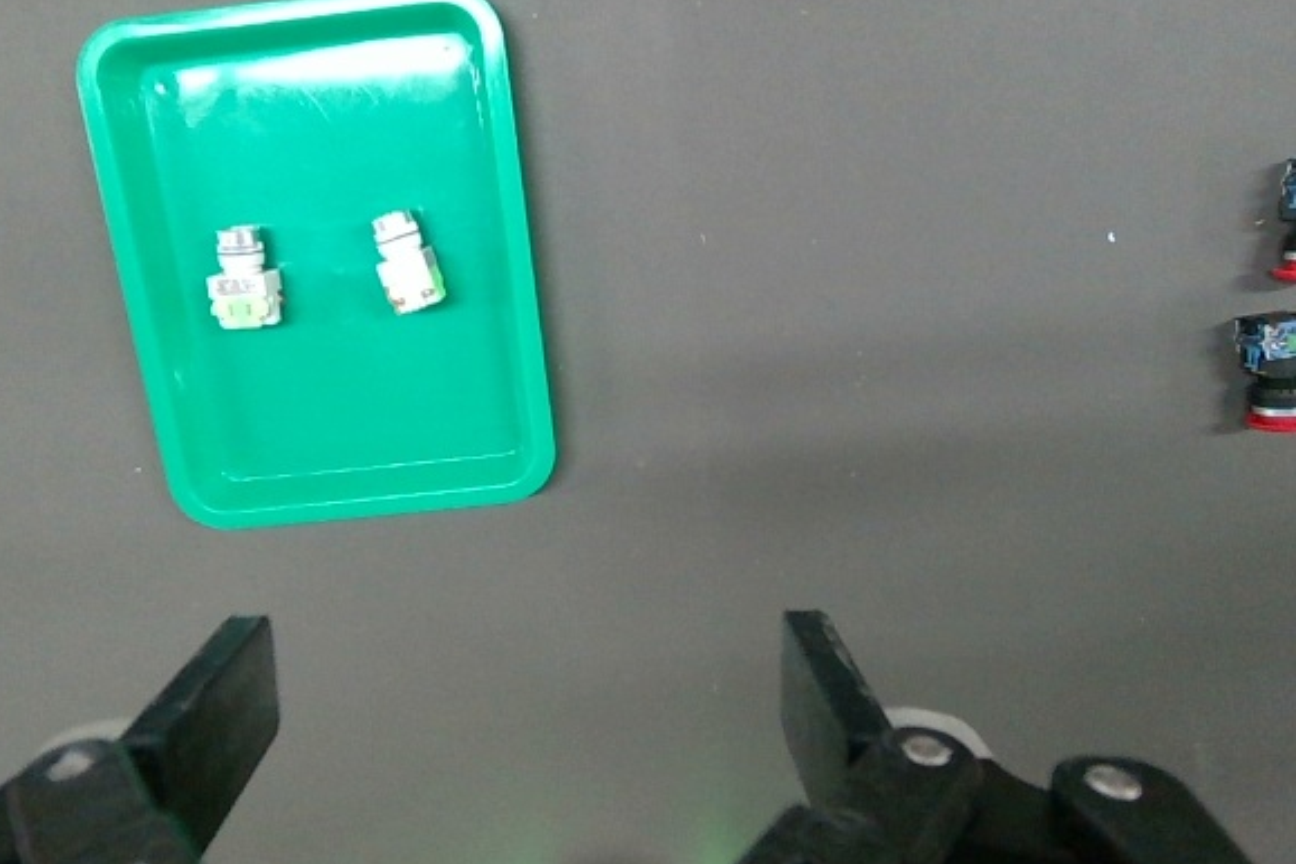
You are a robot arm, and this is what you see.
Operator: To pick up the green tray, how wide is it across?
a. 26.3 cm b. 12.2 cm c. 56.5 cm d. 5.7 cm
Robot: a. 26.3 cm
Operator: Compute the depth of the green tray in camera coordinates.
a. 55.6 cm b. 28.2 cm c. 14.3 cm
Robot: a. 55.6 cm
